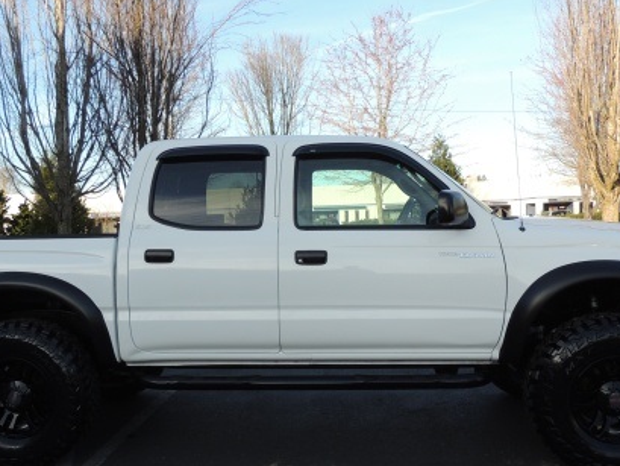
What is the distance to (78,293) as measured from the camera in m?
3.81

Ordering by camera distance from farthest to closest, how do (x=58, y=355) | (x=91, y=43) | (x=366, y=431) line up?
(x=91, y=43) > (x=366, y=431) > (x=58, y=355)

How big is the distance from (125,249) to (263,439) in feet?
5.50

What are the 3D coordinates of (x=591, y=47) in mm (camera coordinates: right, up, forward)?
(6179, 4049, 14900)

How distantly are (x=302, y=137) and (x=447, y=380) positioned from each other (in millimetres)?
1725

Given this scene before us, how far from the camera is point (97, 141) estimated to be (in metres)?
11.0

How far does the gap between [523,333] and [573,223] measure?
2.52 feet

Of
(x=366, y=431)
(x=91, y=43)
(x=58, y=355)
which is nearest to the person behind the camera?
(x=58, y=355)

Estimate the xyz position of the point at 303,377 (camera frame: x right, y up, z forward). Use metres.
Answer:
(-0.04, -0.86, 3.89)

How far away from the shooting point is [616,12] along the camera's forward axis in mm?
14716

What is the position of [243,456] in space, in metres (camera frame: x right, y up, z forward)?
(-0.43, -1.45, 4.17)

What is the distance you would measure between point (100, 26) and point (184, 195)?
7951mm

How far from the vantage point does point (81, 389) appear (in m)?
3.80

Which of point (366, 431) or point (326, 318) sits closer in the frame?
point (326, 318)

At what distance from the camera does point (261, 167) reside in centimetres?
405

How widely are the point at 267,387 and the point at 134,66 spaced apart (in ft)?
28.4

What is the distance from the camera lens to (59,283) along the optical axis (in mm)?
3816

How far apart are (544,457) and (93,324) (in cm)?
289

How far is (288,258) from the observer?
3.79 metres

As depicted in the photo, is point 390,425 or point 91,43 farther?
point 91,43

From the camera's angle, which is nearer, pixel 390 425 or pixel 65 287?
pixel 65 287

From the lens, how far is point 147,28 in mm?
11225

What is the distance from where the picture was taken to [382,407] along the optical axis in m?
5.23
